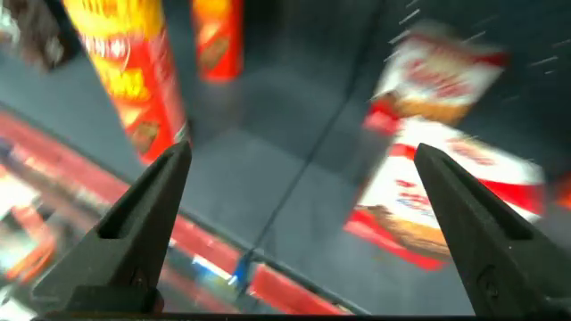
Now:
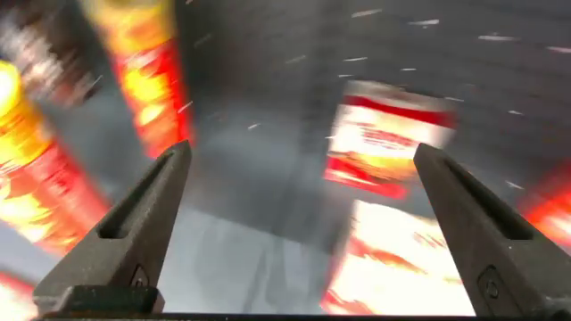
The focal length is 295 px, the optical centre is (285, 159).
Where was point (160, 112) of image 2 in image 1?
[215, 28]
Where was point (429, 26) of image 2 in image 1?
out of view
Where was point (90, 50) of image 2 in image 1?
out of view
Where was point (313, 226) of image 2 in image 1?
[346, 162]
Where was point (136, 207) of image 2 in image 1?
on the gripper
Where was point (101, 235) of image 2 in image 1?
on the gripper
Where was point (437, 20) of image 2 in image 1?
out of view
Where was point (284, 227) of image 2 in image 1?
[317, 158]
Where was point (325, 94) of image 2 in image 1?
[380, 32]
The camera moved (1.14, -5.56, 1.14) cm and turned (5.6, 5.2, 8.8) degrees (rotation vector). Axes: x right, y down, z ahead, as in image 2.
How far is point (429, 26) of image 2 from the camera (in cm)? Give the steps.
In image 1: out of view, so can't triangulate
Depth ≈ 31.6 cm
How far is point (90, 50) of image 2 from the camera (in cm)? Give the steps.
In image 1: out of view, so can't triangulate
Depth ≈ 45.0 cm
